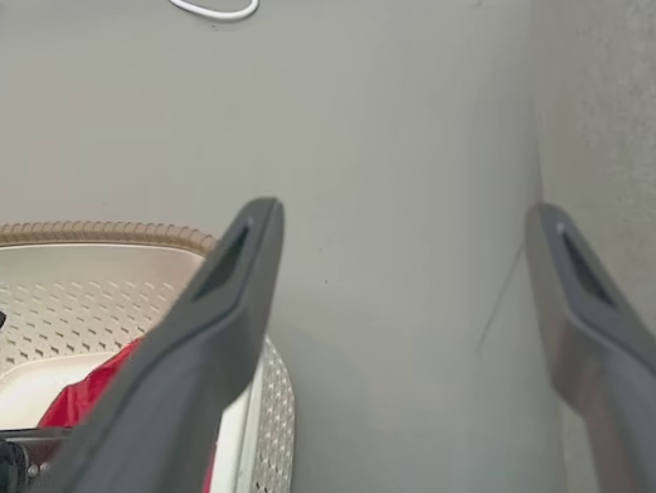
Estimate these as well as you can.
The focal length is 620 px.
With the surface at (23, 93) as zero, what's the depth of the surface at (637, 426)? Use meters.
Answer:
-0.621
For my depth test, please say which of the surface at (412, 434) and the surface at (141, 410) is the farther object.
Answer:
surface at (412, 434)
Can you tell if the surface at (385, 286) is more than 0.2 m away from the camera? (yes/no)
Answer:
yes
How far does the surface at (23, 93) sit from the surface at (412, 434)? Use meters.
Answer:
0.546
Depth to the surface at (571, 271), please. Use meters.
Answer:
0.083
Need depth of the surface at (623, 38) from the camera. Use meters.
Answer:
0.167
